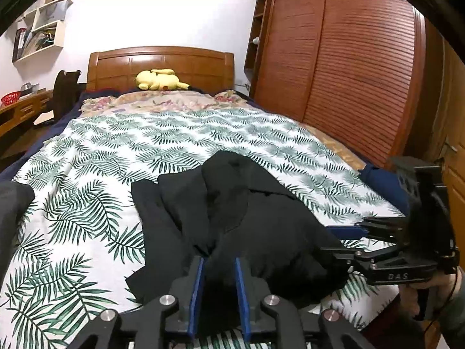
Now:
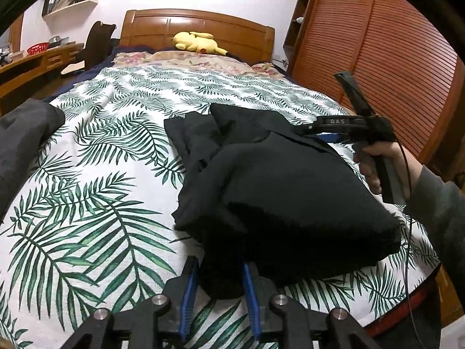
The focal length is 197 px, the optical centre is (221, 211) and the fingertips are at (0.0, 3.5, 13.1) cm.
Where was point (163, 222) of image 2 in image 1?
[112, 298]
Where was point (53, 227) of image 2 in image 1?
[37, 304]
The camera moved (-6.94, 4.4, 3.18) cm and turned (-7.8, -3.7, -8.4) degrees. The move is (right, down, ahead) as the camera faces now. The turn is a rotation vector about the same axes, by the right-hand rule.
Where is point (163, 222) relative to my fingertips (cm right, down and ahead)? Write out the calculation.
Same point in image 1: (112, 298)
Lens distortion: too large to triangulate
Depth ≈ 16.2 cm
Right of the camera = (x - centre x) · depth / focal length = (163 - 221) · 16.2 / 197 = -4.8 cm
Down from the camera = (y - centre y) · depth / focal length = (222 - 211) · 16.2 / 197 = 0.9 cm
Offset = (right, down, depth) - fingertips = (-4.8, 0.9, 16.2) - (0.0, 3.5, 13.1) = (-4.8, -2.6, 3.1) cm
Between the fingers? no
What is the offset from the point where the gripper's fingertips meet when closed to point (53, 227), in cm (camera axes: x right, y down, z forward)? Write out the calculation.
Same point in image 1: (37, 304)
Lens distortion: too large to triangulate
Depth ≈ 12.7 cm
Right of the camera ≈ -14.9 cm
Down from the camera ≈ 1.4 cm
Offset = (right, down, depth) - fingertips = (-14.9, 1.4, 12.7) - (0.0, 3.5, 13.1) = (-14.9, -2.1, -0.4) cm
Between the fingers? no
